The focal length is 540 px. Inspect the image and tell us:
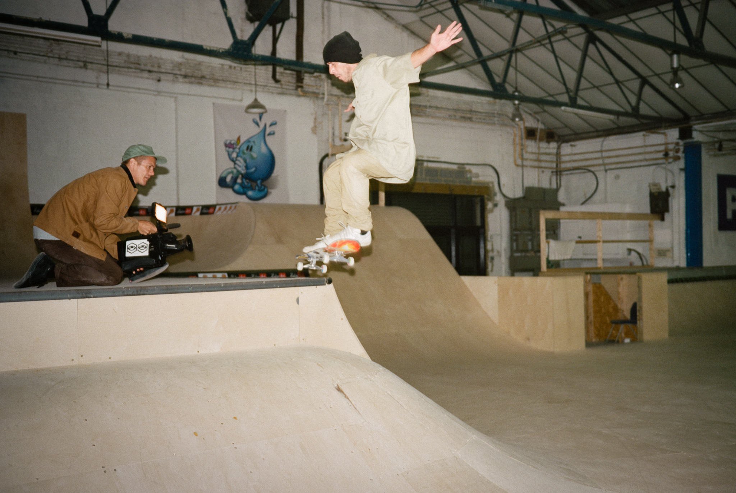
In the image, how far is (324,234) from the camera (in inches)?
161

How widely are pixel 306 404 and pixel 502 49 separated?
12.1m

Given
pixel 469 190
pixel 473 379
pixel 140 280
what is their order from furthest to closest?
pixel 469 190, pixel 473 379, pixel 140 280

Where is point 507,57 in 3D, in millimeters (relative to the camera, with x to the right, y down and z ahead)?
(3111, -4216, 11969)

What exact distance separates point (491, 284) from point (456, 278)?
597 mm

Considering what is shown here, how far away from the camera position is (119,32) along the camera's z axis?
7.80m

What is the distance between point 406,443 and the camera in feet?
9.97

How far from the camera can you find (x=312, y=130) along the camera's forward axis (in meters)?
12.0

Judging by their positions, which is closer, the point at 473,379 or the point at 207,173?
the point at 473,379

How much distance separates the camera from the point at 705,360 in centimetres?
675

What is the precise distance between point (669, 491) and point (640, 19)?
33.2 feet

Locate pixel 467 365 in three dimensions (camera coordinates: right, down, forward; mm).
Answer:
(1170, 1398, 6324)

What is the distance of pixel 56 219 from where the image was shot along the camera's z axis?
3.97 meters

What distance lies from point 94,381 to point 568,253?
344 inches

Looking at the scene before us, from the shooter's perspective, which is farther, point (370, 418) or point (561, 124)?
point (561, 124)

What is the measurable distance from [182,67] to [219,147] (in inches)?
66.9

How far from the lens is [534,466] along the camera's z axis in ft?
10.4

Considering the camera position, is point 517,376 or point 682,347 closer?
point 517,376

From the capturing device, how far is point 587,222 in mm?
14859

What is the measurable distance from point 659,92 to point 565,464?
12065 millimetres

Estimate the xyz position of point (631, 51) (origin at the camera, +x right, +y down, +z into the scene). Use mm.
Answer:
(5739, -4250, 11711)

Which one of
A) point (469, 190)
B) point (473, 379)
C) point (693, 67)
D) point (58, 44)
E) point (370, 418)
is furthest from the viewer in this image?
point (469, 190)

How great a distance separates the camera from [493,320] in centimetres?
791
